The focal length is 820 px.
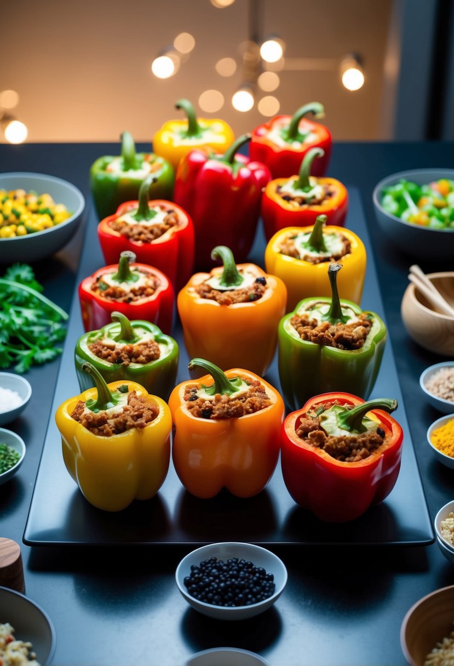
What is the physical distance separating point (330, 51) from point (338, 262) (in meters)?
3.60

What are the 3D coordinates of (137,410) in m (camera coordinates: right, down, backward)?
(-0.23, 0.20, -2.12)

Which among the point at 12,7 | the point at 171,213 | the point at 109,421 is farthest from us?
the point at 12,7

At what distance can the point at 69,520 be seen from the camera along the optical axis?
2.16 m

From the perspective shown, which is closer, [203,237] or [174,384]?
[174,384]

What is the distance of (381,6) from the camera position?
5.73m

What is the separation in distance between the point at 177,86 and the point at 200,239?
2983mm

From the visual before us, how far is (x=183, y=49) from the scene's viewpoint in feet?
18.9

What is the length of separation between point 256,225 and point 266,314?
0.80 meters

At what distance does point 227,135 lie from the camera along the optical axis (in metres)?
3.52

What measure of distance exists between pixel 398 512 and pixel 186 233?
4.40 ft

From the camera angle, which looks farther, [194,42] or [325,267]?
[194,42]

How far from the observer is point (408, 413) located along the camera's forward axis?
8.65ft

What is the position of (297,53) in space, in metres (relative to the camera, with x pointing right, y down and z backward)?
(0.50, -2.00, -5.86)

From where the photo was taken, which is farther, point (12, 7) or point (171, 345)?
point (12, 7)

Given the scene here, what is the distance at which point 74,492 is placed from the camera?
7.41ft

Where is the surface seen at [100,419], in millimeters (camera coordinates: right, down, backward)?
(-319, 219, -2064)

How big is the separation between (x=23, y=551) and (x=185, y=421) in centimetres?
54

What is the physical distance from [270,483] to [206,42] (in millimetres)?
4276

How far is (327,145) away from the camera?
11.4 ft

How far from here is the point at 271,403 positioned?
2.17 meters

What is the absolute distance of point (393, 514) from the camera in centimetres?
219

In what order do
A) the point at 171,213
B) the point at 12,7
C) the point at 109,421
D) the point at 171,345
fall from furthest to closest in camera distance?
the point at 12,7 → the point at 171,213 → the point at 171,345 → the point at 109,421
